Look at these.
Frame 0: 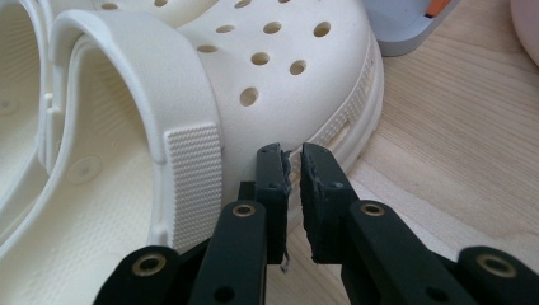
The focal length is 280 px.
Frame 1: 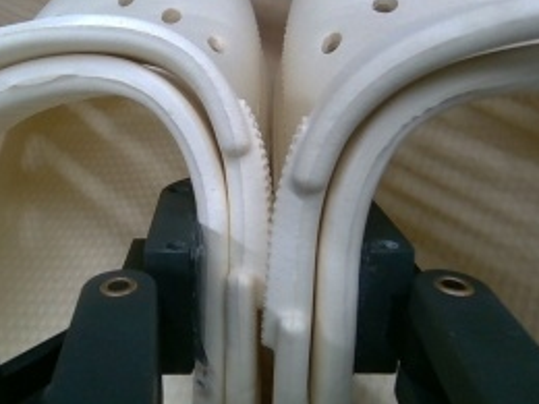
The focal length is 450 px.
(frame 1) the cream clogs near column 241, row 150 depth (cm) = 8.5
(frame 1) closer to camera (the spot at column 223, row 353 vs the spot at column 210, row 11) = spot at column 223, row 353
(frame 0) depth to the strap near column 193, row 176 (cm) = 8.0
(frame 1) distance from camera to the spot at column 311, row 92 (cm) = 11.3
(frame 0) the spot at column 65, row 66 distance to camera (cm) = 10.4
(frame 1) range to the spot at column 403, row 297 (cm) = 8.0
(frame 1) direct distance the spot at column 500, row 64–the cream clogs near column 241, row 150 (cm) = 4.4
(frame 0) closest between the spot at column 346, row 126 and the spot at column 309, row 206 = spot at column 309, row 206
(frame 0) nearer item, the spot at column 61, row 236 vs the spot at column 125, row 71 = spot at column 125, row 71
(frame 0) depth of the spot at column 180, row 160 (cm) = 7.6
